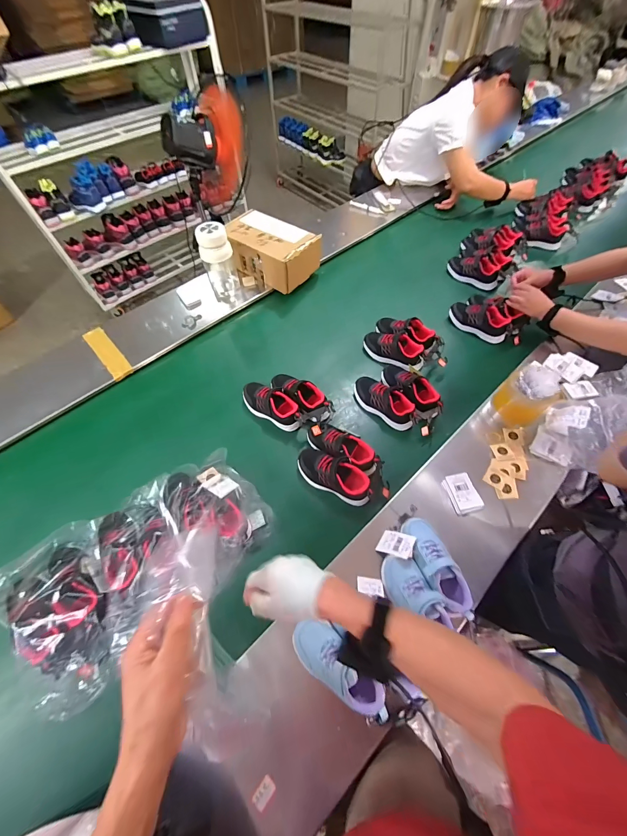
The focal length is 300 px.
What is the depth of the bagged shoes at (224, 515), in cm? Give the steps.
Edge pixels: (167, 477), (231, 576)
Physical size parallel to the image plane ≈ 26.1 cm
Size in pixels = sqrt((231 - 167)^2 + (576 - 477)^2) = 118 px
Depth = focal length * physical size / size in pixels = 300 * 26.1 / 118 = 66.4 cm
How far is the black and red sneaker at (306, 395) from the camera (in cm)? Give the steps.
Edge pixels: (281, 373), (327, 421)
Physical size parallel to the image plane ≈ 18.2 cm
Size in pixels = sqrt((327 - 281)^2 + (421 - 373)^2) = 66 px
Depth = focal length * physical size / size in pixels = 300 * 18.2 / 66 = 82.7 cm
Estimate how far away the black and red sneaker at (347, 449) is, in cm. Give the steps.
Edge pixels: (309, 428), (379, 462)
Physical size parallel to the image plane ≈ 19.3 cm
Size in pixels = sqrt((379 - 309)^2 + (462 - 428)^2) = 78 px
Depth = focal length * physical size / size in pixels = 300 * 19.3 / 78 = 74.2 cm
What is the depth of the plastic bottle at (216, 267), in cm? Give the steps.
Edge pixels: (206, 221), (233, 303)
Physical size parallel to the image plane ≈ 28.1 cm
Size in pixels = sqrt((233 - 206)^2 + (303 - 221)^2) = 86 px
Depth = focal length * physical size / size in pixels = 300 * 28.1 / 86 = 98.0 cm
